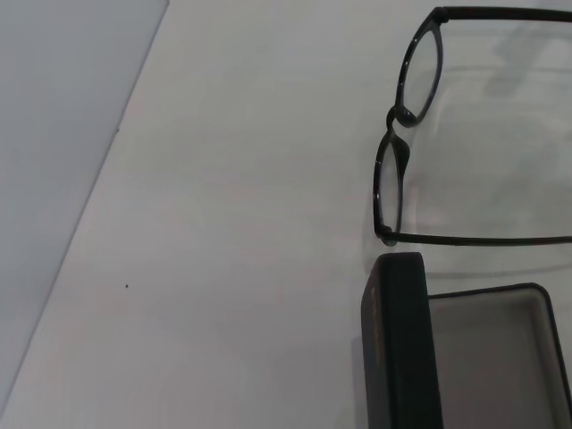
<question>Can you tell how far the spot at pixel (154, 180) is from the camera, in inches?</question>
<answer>Approx. 16.1 inches</answer>
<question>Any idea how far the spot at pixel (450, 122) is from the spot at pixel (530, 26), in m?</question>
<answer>Approx. 0.077 meters</answer>
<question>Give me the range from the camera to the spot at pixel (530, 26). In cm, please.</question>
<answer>Approx. 33.2 centimeters</answer>
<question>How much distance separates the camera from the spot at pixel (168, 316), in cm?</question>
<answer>Approx. 35.7 centimeters</answer>
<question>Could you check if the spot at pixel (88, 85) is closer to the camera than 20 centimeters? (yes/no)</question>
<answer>No</answer>
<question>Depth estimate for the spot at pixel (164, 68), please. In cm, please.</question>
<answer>Approx. 45.2 centimeters</answer>
